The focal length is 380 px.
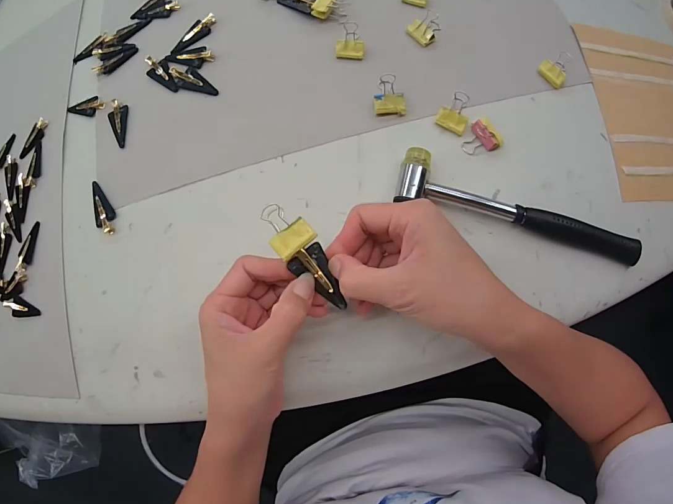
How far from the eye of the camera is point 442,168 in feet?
1.01

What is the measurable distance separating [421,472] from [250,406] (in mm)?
206

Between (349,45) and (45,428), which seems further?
(45,428)

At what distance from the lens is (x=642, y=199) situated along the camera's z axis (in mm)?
292

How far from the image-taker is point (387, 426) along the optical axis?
0.38 metres

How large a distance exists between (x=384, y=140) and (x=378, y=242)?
98mm

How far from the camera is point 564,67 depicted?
31.1 cm

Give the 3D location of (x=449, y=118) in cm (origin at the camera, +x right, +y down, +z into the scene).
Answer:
(9.9, -11.1, 30.4)

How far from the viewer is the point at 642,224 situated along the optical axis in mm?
288

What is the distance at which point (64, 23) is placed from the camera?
0.37 metres

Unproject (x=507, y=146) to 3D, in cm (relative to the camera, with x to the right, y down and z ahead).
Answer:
(15.4, -8.9, 30.8)

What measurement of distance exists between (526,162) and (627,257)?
0.440ft

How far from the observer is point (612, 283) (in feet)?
0.93

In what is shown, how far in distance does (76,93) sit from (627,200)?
0.62 m

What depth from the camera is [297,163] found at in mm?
320

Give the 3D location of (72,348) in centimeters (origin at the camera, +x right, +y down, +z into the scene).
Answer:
(-26.1, 10.5, 31.2)

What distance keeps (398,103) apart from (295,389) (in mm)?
256

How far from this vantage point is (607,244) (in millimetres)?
281

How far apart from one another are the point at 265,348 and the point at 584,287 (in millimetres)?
270
